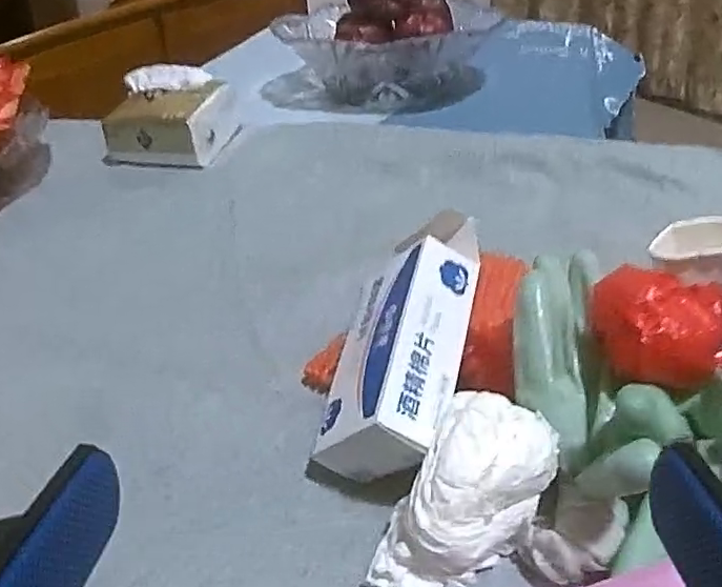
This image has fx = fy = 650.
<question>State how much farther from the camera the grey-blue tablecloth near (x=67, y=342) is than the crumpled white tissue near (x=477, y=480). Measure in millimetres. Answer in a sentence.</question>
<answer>Measured from the camera, the grey-blue tablecloth near (x=67, y=342) sits behind the crumpled white tissue near (x=477, y=480) by 167 millimetres.</answer>
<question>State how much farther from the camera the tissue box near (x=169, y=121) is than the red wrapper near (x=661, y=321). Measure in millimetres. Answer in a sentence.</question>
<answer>Measured from the camera, the tissue box near (x=169, y=121) sits behind the red wrapper near (x=661, y=321) by 341 millimetres.</answer>
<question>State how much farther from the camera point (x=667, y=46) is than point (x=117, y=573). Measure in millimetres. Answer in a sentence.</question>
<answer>Measured from the camera, point (x=667, y=46) sits behind point (x=117, y=573) by 1756 millimetres.</answer>
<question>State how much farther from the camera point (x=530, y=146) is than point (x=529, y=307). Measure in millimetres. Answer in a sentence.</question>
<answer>Measured from the camera, point (x=530, y=146) sits behind point (x=529, y=307) by 258 millimetres.</answer>
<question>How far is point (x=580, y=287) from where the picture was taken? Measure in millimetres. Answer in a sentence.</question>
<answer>The distance from the camera to point (x=580, y=287) is 287 millimetres.</answer>
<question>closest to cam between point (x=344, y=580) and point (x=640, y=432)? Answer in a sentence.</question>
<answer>Point (x=344, y=580) and point (x=640, y=432) differ in depth, and the closer of them is point (x=640, y=432).</answer>
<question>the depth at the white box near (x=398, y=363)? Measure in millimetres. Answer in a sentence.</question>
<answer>Looking through the camera, the white box near (x=398, y=363) is about 258 millimetres away.</answer>
